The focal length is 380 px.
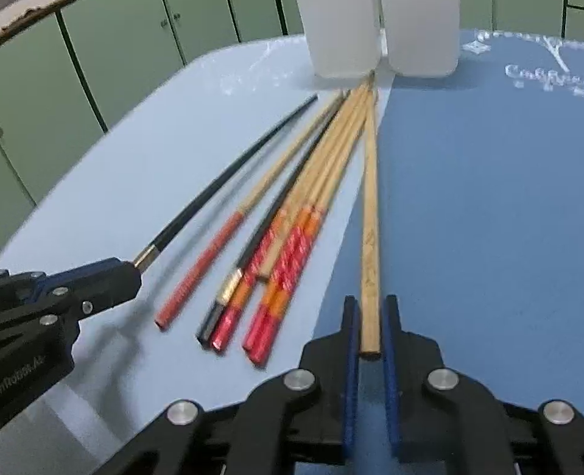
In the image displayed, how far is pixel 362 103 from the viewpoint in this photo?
0.907 feet

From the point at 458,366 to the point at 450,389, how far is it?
0.070 metres

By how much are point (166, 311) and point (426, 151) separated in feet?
0.587

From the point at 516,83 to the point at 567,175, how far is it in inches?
5.28

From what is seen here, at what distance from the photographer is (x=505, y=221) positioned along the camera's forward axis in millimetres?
166

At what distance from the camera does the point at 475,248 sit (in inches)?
6.32

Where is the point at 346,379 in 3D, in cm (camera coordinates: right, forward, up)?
(1.1, 7.8, -3.2)

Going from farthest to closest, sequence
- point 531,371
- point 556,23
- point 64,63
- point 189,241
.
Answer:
point 556,23 → point 64,63 → point 189,241 → point 531,371

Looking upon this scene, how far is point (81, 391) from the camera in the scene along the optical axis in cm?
16.1

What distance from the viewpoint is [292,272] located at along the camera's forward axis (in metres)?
0.176

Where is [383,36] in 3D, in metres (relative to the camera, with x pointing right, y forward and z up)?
(0.085, 0.332, 0.204)

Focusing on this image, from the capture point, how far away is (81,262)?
23.6 cm

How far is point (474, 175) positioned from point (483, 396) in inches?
6.47

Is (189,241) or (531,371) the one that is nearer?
(531,371)

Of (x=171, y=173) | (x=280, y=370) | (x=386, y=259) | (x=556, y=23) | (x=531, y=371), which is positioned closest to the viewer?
(x=531, y=371)

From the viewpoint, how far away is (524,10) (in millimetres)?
1313

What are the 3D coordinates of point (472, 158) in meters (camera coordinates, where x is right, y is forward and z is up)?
(0.110, 0.206, 0.049)

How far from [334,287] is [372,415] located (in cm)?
6.3

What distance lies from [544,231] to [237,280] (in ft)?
0.508

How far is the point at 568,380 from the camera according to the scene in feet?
0.343

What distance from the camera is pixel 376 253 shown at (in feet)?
0.499

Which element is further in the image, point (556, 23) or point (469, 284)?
point (556, 23)

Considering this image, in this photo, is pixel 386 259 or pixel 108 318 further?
pixel 108 318
